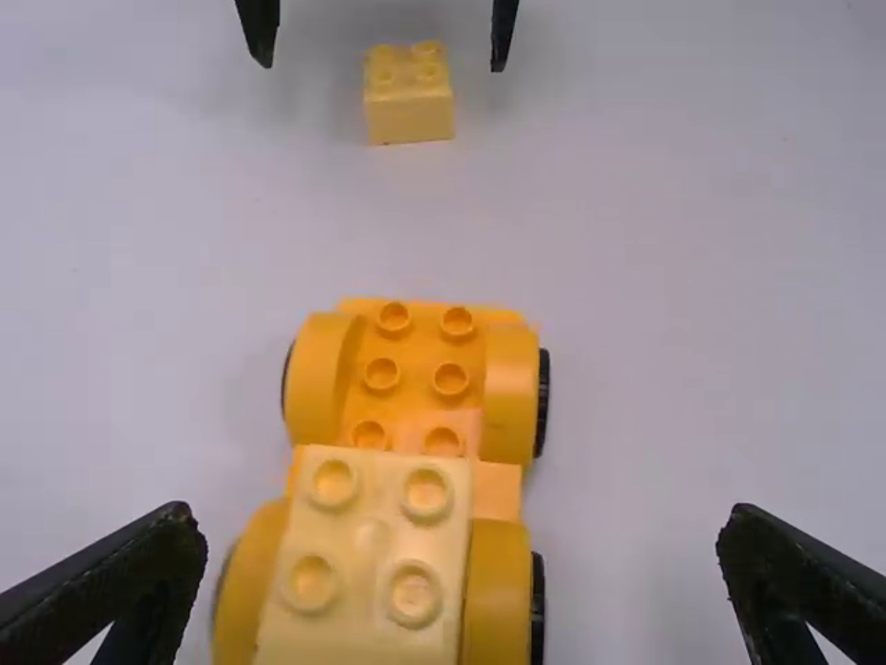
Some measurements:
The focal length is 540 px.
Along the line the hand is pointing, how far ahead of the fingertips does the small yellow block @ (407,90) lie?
5.5 inches along the approach axis.
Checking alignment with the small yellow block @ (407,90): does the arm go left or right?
The answer is left.
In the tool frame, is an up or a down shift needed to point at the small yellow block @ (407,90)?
It's up in the gripper's frame.
